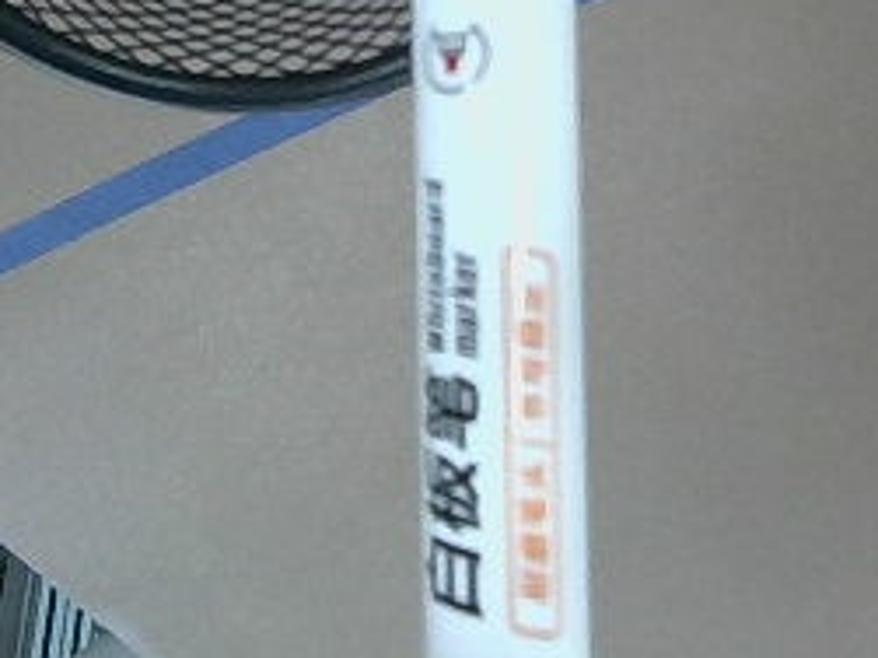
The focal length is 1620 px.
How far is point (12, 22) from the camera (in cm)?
20.2
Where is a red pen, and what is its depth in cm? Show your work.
Location: (501, 400)
Edge pixels: (425, 414), (586, 411)
Size in pixels = √((586 − 425)² + (414 − 411)²) = 161 px
Physical size ≈ 1.3 cm
Depth = focal length × physical size ÷ size in pixels = 1620 × 1.3 ÷ 161 = 13.1 cm
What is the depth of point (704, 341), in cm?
39.3
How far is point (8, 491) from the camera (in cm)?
42.1
